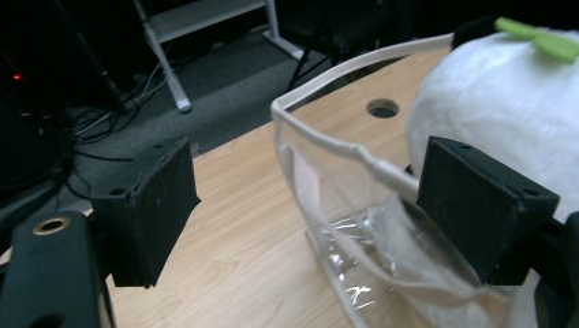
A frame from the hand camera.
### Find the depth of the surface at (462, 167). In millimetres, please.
83 millimetres

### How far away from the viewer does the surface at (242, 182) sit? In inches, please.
15.4 inches

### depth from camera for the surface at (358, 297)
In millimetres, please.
278 millimetres

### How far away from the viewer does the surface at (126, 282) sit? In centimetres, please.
7.4 centimetres

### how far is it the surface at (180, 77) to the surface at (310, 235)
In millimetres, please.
1818 millimetres

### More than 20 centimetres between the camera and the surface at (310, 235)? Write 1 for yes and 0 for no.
1

